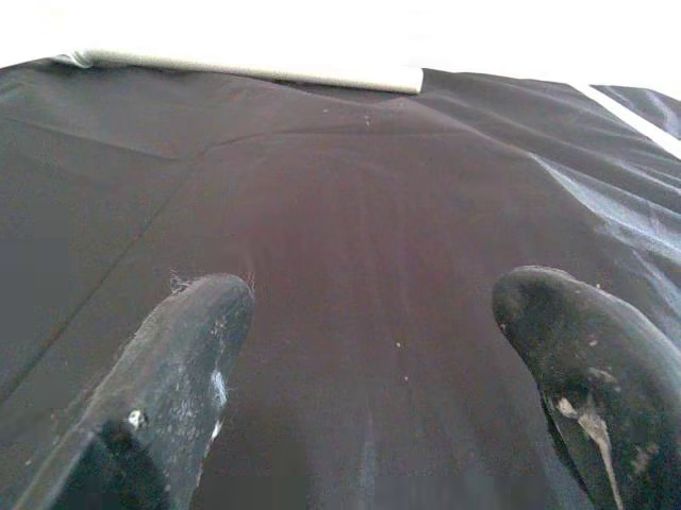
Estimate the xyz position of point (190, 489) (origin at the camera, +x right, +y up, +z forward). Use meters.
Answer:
(-0.024, -0.039, 0.069)

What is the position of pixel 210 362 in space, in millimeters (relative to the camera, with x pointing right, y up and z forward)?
(-23, -20, 74)

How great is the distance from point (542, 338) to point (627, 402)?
0.87 inches

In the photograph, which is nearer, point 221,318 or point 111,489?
point 111,489

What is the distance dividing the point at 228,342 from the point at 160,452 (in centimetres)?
2.5

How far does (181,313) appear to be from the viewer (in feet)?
0.243

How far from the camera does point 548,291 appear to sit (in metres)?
0.085

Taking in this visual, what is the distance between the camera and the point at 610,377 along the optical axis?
0.065 metres

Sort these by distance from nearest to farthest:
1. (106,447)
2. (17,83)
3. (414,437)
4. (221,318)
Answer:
(106,447) → (221,318) → (414,437) → (17,83)

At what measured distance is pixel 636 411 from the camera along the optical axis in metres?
0.061

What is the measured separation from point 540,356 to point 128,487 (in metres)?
0.072

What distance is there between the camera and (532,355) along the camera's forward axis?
86mm

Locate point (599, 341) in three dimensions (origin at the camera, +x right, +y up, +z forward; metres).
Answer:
(0.042, -0.015, 0.069)

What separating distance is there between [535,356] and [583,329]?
0.045 feet

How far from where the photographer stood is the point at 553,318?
0.267ft

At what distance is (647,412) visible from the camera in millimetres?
59

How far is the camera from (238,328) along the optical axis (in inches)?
3.50

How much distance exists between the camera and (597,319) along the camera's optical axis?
7.2 cm

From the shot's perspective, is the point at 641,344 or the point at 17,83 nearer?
the point at 641,344

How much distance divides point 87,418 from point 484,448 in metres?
0.132

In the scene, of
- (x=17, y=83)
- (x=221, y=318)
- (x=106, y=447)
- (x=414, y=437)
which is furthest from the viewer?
(x=17, y=83)
